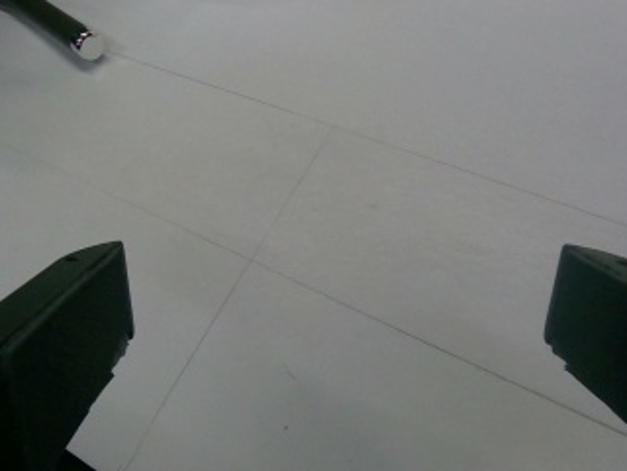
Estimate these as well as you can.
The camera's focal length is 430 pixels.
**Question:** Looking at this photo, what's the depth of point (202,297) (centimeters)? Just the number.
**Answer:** 20.2

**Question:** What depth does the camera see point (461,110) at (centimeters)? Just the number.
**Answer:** 24.4

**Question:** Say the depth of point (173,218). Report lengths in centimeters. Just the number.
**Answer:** 22.2

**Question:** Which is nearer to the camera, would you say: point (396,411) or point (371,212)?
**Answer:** point (396,411)

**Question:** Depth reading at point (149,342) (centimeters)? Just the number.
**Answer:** 19.3

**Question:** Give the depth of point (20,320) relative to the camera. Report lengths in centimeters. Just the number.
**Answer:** 6.1

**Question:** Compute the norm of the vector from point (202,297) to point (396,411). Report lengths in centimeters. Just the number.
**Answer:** 10.0

